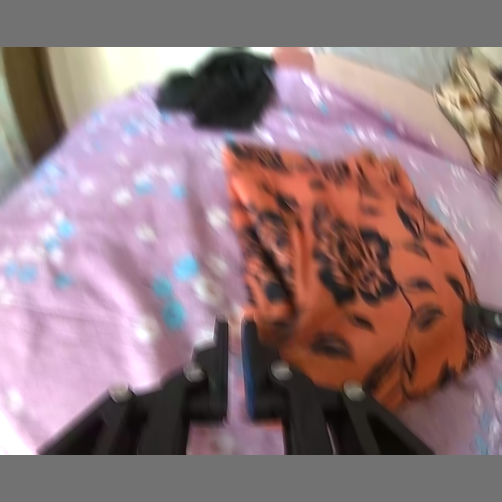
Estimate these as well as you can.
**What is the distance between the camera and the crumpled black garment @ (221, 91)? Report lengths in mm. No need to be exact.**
roughly 394 mm

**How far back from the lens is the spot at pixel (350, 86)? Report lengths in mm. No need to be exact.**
roughly 443 mm

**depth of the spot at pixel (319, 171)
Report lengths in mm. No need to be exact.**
roughly 218 mm

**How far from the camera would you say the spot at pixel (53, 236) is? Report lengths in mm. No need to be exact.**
roughly 197 mm

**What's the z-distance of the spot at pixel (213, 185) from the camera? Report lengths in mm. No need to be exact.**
roughly 264 mm

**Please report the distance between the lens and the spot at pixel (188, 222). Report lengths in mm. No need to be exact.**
roughly 219 mm

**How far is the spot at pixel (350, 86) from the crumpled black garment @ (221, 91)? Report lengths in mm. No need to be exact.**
roughly 321 mm

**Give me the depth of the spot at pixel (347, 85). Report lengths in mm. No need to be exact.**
roughly 442 mm

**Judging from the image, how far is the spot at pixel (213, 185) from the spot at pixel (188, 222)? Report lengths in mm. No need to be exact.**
roughly 68 mm

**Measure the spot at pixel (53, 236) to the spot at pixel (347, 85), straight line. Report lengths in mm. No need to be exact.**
roughly 652 mm

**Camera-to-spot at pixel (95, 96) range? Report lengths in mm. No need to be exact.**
roughly 675 mm

